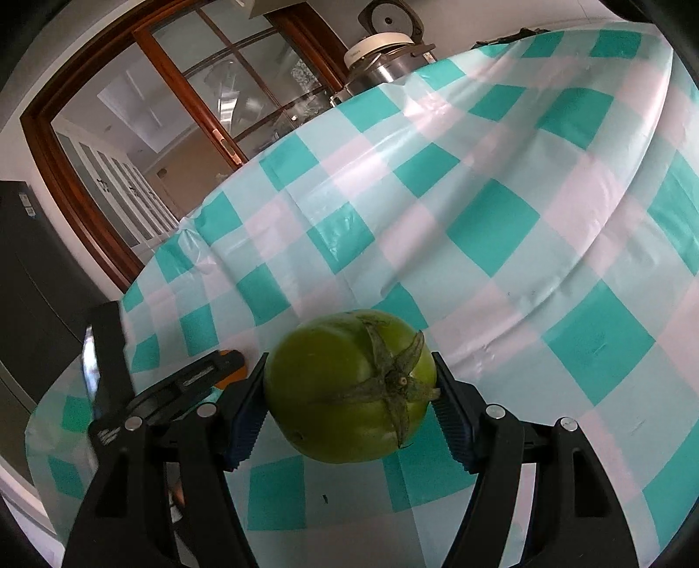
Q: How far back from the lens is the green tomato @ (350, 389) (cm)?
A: Depth: 8.3 cm.
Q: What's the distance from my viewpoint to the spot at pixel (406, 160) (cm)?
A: Around 26.2 cm.
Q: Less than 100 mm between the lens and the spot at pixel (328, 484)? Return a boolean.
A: False
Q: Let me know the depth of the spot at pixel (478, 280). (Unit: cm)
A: Depth: 17.3 cm.
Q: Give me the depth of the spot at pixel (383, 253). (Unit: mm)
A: The depth is 248 mm.
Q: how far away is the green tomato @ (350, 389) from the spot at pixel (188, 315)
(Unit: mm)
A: Around 320 mm, point to point.
